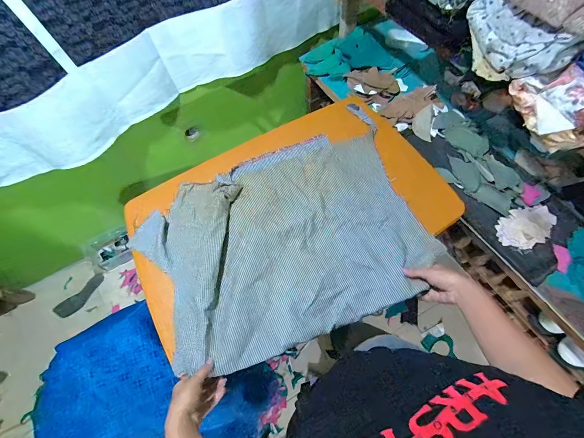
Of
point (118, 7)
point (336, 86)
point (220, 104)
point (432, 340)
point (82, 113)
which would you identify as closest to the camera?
point (118, 7)

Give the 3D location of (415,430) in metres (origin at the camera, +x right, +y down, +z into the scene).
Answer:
(0.089, 0.152, 0.206)

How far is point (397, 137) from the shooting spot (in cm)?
76.8

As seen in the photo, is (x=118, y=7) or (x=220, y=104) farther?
(x=220, y=104)

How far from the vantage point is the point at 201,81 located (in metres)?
1.03

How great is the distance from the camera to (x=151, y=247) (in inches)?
25.97

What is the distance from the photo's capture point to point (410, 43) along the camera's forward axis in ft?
3.31

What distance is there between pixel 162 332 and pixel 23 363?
1.25 m

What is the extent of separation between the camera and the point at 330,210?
2.233 feet

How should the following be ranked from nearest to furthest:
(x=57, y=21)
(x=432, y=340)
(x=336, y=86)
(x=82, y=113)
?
(x=57, y=21)
(x=82, y=113)
(x=336, y=86)
(x=432, y=340)

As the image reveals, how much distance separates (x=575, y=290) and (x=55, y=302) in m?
1.95

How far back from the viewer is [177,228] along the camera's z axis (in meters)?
0.68

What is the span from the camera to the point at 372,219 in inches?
25.64

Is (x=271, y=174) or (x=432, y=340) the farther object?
(x=432, y=340)

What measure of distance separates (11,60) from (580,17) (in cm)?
111.8

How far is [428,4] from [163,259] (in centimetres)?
83.2

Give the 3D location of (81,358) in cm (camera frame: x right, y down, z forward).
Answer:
(-52.1, 34.6, 70.6)

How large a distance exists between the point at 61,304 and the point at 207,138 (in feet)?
3.47

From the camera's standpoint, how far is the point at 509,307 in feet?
2.97

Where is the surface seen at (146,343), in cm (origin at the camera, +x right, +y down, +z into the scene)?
(-37.7, 32.3, 74.0)

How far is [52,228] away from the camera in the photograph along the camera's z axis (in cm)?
127.8

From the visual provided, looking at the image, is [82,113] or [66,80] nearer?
[66,80]

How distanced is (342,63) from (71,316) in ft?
5.42
